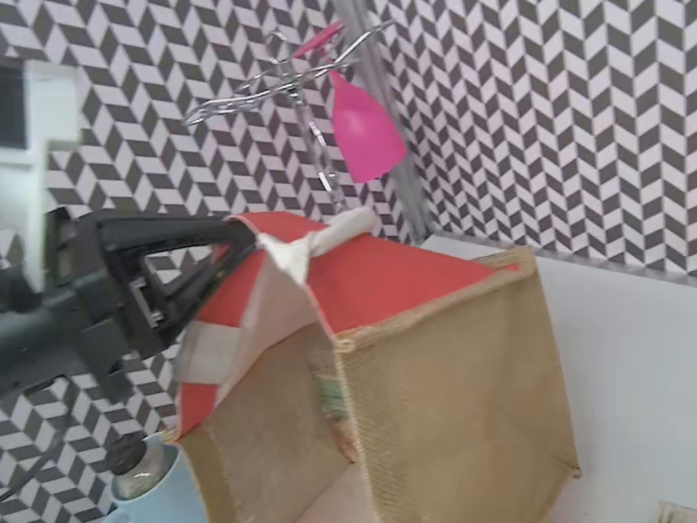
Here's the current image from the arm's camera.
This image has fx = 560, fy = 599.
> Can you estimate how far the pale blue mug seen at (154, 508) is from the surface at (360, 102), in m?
approx. 0.544 m
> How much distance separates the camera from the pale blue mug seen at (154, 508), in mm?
approx. 556 mm
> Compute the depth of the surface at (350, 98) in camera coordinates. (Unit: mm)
approx. 785 mm
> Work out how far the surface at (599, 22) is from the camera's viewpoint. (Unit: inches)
approx. 22.0 in
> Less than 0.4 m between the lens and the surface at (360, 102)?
no
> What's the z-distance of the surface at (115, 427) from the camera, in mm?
approx. 710 mm
